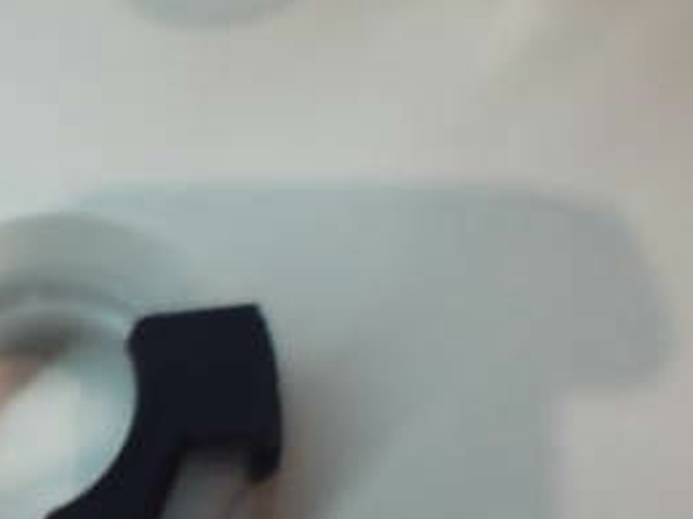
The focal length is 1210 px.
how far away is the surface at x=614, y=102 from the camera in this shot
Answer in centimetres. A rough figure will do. 17 centimetres.
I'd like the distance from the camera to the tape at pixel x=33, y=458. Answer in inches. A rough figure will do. 6 inches.
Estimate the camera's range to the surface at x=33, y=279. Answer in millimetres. 157 millimetres.
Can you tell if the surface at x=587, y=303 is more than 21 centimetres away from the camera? Nope.
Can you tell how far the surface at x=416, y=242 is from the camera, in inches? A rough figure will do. 6 inches.
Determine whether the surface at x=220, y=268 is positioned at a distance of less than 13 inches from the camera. Yep.
